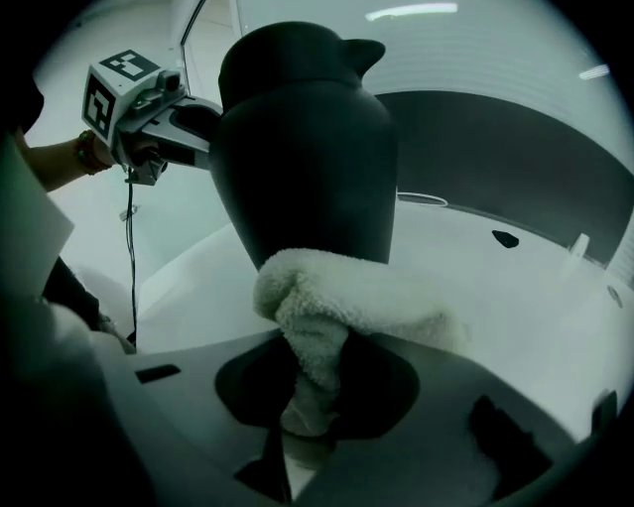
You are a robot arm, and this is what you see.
Using depth, how far is the white fluffy cloth located at <346, 306> from pixel <322, 294>? (in inches) about 0.6 in
How far is the white fluffy cloth located at <346, 306> from where the picture was taken? (in inches) about 3.0 in
From the viewpoint of this shot, is pixel <325, 334> under 7.1 in away? yes
What's the distance from my viewpoint to pixel <322, 294>? (in inches) about 3.0 in
ok so pixel <415, 231> and pixel <263, 299>, which one is further away from the camera in this shot pixel <415, 231>
what depth is pixel <323, 307> at
(in inches) about 2.9 in
